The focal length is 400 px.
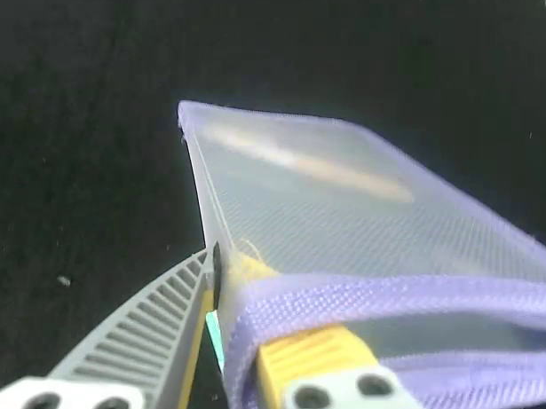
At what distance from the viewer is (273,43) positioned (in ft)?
0.925

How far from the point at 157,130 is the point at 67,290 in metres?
0.114

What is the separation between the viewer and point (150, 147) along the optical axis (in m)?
0.261

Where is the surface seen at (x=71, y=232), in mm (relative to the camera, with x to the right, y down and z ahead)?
(-125, 17, 249)

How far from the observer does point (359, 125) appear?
293 millimetres

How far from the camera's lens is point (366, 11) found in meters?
0.298

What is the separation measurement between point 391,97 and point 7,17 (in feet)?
0.860

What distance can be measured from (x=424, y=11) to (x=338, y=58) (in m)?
0.080

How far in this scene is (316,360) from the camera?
0.085 meters

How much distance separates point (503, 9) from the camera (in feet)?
1.059

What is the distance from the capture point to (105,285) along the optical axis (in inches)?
9.89

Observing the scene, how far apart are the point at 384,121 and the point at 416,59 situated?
54 mm

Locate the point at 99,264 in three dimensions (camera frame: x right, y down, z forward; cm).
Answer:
(-10.8, 3.8, 25.1)

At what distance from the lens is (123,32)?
0.854 feet

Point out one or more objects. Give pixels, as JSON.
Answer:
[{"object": "purple hem", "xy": [385, 294]}]
